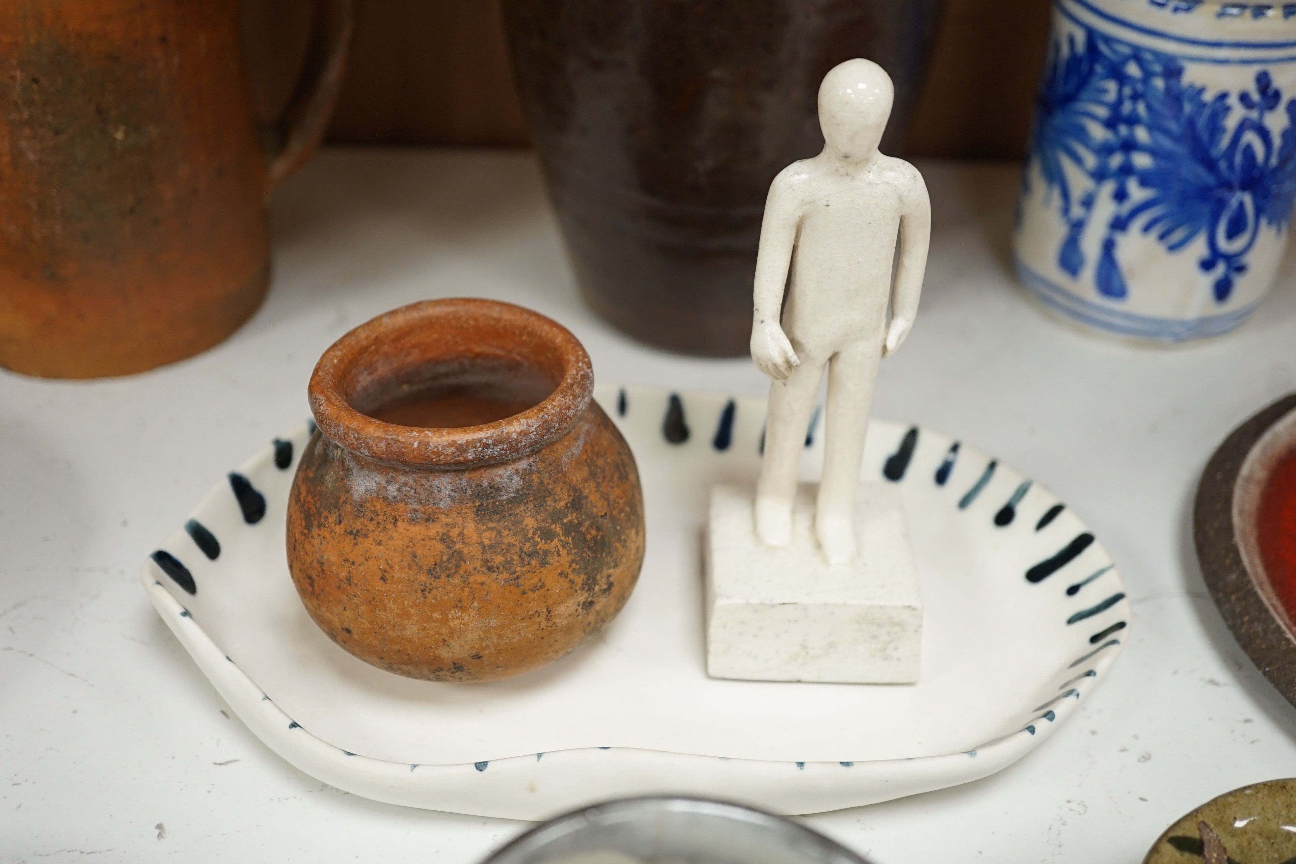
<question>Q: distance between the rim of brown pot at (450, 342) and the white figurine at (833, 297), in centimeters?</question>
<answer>11.7cm</answer>
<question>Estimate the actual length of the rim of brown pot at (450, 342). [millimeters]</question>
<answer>82mm</answer>
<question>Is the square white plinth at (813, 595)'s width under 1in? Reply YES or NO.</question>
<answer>NO</answer>
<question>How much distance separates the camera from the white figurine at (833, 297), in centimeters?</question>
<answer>55.3cm</answer>
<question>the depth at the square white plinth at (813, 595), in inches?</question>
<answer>22.8in</answer>
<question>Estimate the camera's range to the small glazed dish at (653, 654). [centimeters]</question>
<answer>59.8cm</answer>
